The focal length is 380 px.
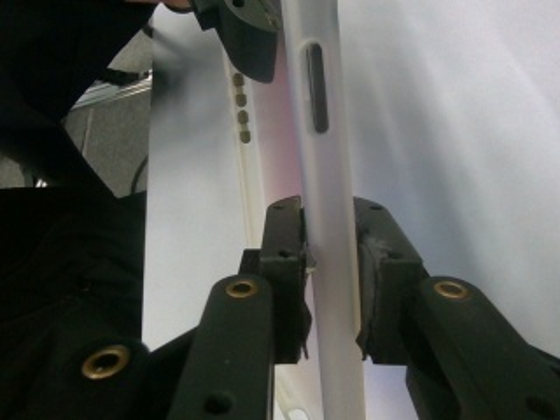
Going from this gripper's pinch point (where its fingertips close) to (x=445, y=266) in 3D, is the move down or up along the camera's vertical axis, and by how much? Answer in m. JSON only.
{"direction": "down", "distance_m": 0.024}

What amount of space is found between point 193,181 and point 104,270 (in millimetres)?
132

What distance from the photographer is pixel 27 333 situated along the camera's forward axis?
0.291m

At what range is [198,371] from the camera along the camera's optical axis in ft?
0.162

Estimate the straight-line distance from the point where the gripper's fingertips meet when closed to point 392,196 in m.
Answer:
0.126

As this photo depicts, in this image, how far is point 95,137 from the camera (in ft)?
4.452

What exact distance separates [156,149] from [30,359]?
17.9 centimetres

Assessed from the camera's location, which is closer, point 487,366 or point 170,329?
point 487,366

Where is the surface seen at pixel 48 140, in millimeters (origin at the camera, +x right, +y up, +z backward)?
(-278, 83, -459)

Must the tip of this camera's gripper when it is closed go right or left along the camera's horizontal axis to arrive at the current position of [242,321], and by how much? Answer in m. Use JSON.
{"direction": "left", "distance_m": 0.017}

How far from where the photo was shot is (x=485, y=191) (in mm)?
210

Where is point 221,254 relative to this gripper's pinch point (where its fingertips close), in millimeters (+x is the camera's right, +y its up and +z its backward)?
(-48, -22, -128)

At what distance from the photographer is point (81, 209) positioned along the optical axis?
36.3 cm

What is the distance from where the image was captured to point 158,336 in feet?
0.755

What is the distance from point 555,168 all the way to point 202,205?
0.213 meters

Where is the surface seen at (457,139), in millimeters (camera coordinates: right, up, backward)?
(108, 43, -228)

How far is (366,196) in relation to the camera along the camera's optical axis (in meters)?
0.229

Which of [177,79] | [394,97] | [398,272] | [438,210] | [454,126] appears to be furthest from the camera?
[177,79]

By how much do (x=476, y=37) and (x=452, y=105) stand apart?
61 millimetres

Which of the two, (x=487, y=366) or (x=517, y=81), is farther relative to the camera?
(x=517, y=81)

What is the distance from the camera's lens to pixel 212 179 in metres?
0.269

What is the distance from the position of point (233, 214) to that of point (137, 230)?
153 mm

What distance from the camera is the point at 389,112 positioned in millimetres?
251

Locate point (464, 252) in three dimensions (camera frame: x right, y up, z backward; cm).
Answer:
(9.8, -2.3, -19.9)

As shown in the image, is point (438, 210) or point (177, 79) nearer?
point (438, 210)

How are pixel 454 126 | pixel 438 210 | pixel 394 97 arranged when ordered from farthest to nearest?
pixel 394 97 > pixel 454 126 > pixel 438 210

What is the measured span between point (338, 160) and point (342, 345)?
4.0 cm
